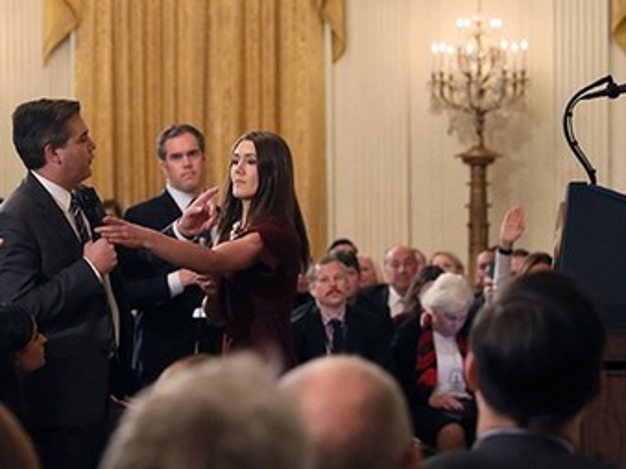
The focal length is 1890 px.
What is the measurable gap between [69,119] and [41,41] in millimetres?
7742

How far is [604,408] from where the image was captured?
5.32 metres

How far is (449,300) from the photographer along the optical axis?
8946 mm

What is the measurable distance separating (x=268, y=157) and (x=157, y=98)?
24.4 feet

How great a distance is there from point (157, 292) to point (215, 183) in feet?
20.4

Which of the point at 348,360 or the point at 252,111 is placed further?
the point at 252,111

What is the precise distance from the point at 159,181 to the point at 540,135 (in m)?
2.65

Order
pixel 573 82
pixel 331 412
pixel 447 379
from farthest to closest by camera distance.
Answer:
pixel 573 82
pixel 447 379
pixel 331 412

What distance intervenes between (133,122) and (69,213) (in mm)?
7453

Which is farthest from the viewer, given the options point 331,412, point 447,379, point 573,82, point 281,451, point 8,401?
point 573,82

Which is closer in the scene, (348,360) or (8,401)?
(348,360)

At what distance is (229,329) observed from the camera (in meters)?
6.03

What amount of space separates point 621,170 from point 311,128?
7.06 feet

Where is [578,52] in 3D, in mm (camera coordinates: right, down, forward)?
(1803, -1234, 12814)

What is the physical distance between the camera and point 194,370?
5.93ft

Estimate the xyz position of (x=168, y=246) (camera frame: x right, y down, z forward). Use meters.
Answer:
(-0.42, 0.04, 5.57)

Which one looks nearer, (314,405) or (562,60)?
(314,405)

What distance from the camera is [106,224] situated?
224 inches

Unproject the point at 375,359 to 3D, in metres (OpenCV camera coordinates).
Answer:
(0.30, 0.59, 8.97)

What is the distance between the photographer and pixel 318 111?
43.2 ft

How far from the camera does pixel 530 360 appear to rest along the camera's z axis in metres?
3.00

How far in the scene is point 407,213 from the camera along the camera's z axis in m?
13.2

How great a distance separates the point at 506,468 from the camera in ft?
5.35
